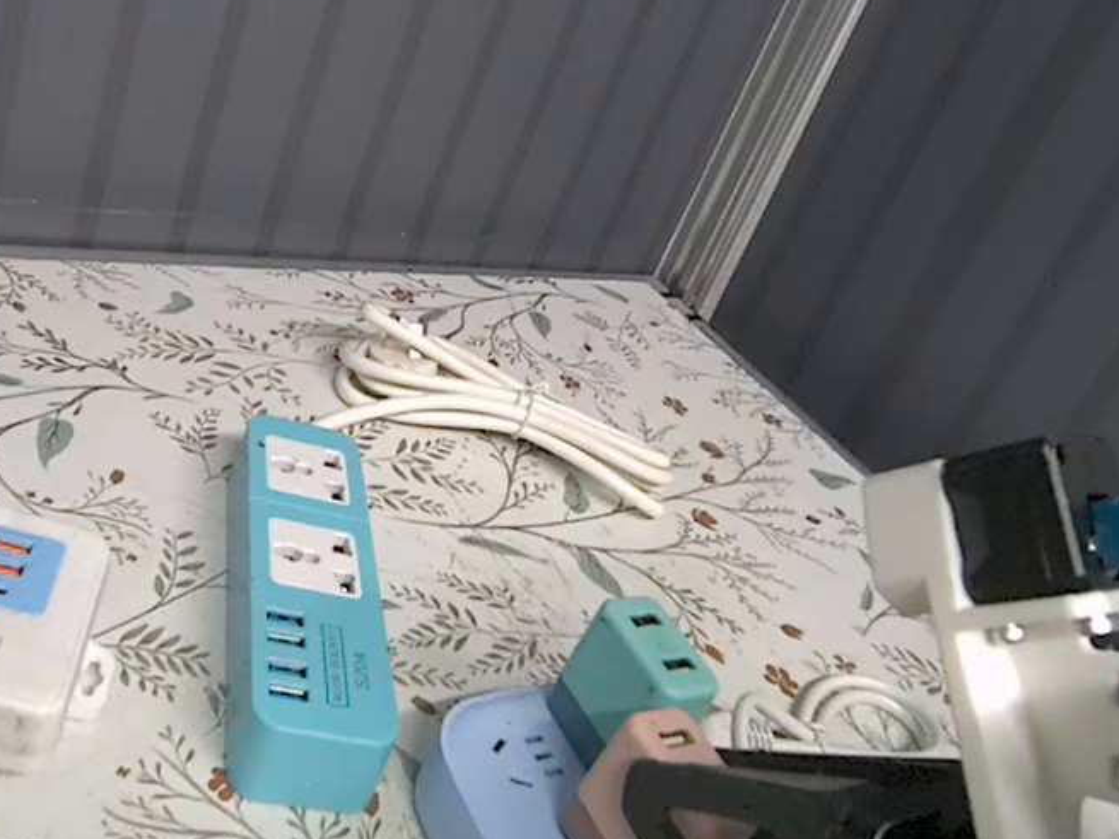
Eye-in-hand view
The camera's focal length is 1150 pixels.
**If a person described the teal plug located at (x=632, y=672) as being to the left of the blue power strip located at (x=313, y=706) here, did they make an error?**
yes

**Which side, left or right, should the arm veer to deliberately nudge the blue power strip?**
left

